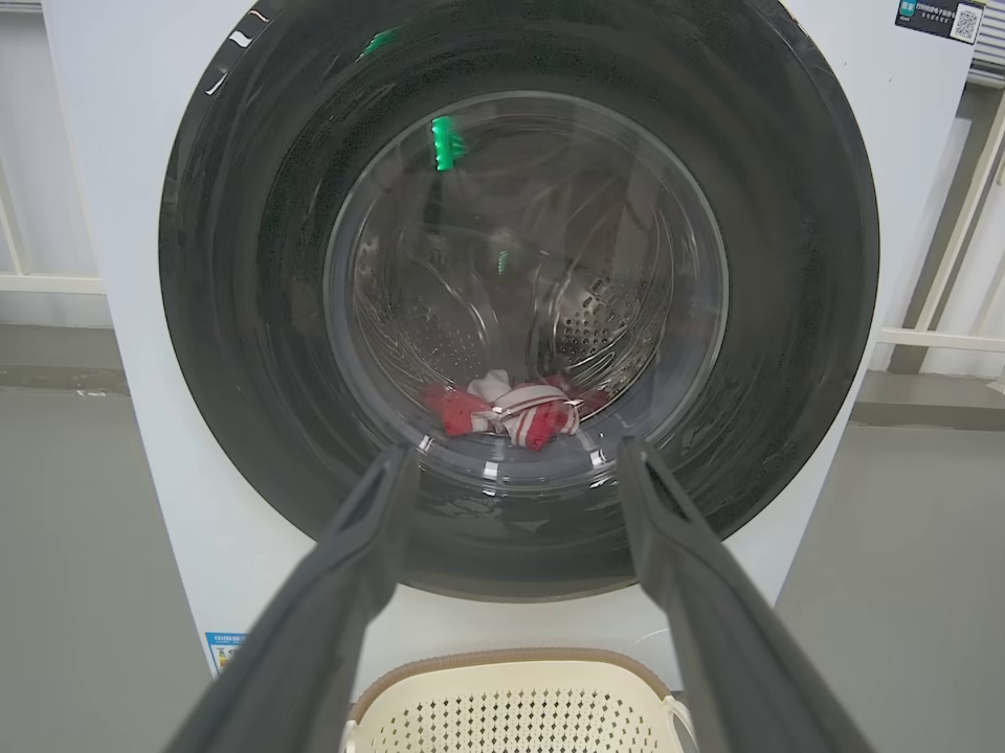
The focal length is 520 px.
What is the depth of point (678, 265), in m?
0.370
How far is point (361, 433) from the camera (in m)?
0.373
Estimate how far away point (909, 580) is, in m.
0.763
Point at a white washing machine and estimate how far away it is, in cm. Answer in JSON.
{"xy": [446, 202], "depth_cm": 35.6}
